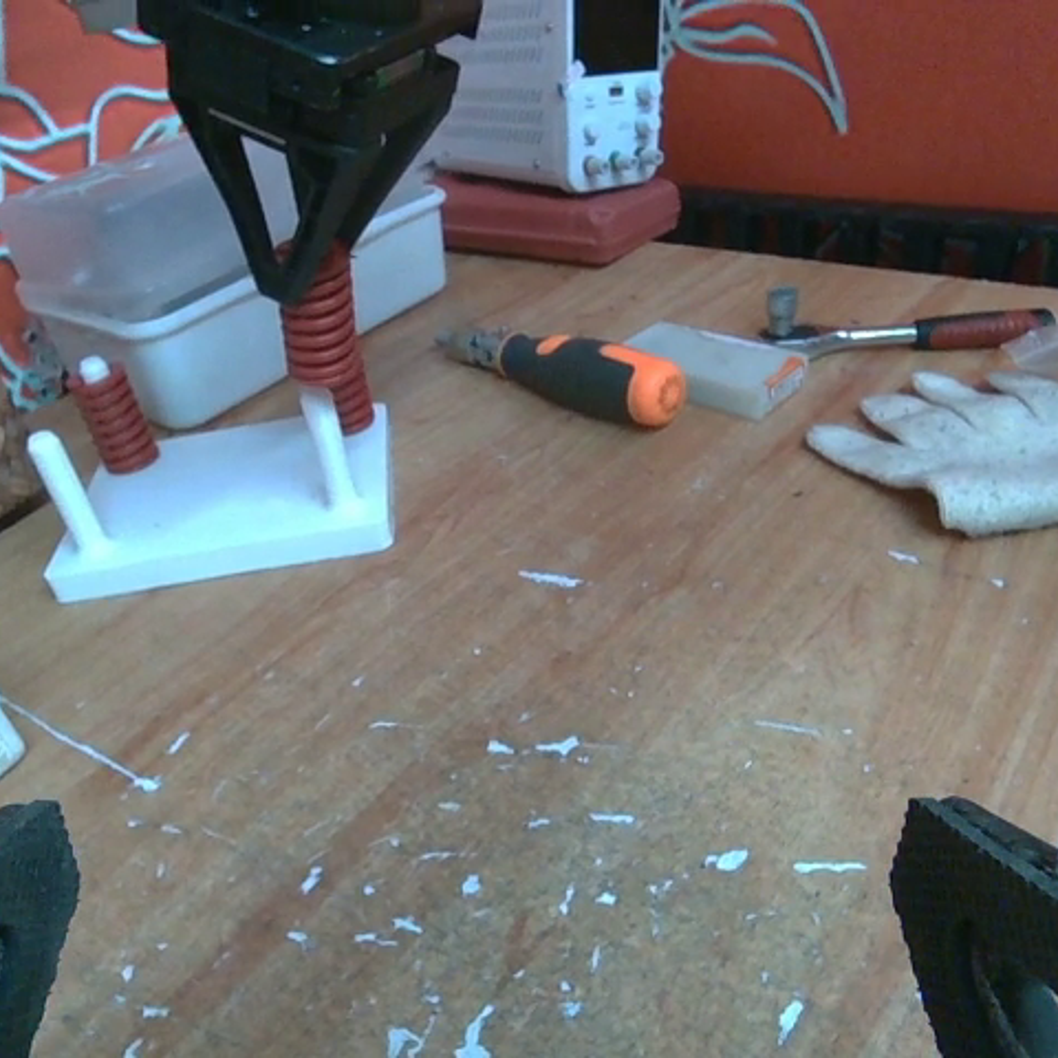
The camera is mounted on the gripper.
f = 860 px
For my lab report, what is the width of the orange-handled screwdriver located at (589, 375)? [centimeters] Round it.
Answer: 4 centimeters
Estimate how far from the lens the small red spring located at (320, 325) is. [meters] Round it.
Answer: 0.33 meters
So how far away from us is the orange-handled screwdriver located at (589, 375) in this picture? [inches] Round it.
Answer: 18 inches
